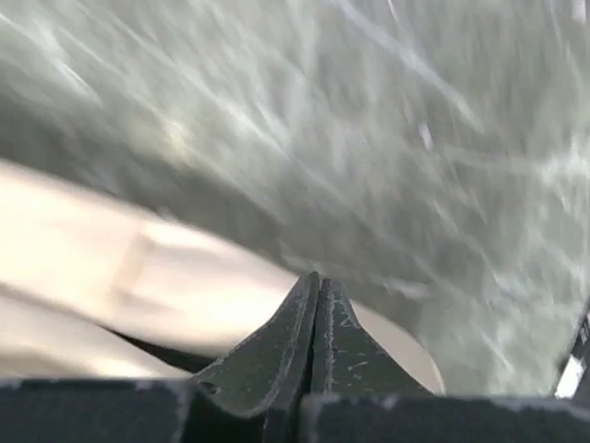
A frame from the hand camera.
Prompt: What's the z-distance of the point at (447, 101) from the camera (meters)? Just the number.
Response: 0.287

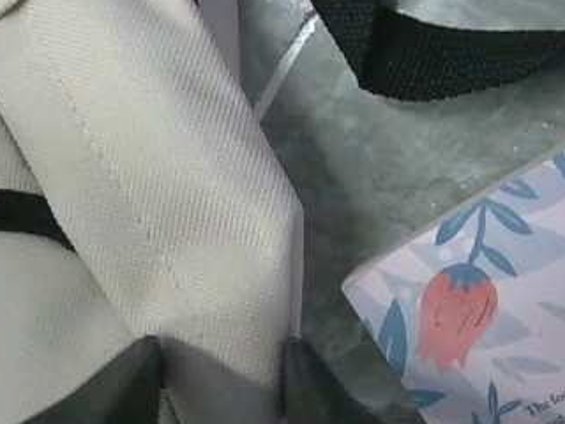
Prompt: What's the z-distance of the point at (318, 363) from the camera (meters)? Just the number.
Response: 0.126

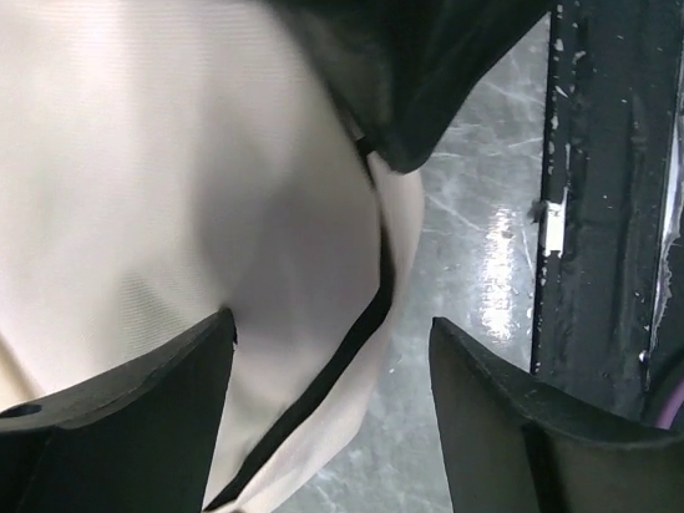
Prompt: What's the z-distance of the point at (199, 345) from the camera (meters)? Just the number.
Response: 0.117

